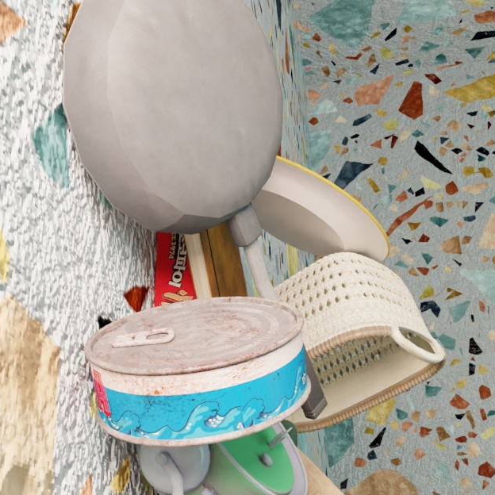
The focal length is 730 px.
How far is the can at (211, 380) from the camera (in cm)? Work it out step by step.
Opposite edges: (94, 388), (305, 355)
True size ~ 12.8 cm
Size in pixels = sqrt((305 - 94)**2 + (388 - 355)**2) = 214 px
Depth = focal length * true size / size in pixels = 730 * 12.8 / 214 = 43.7 cm
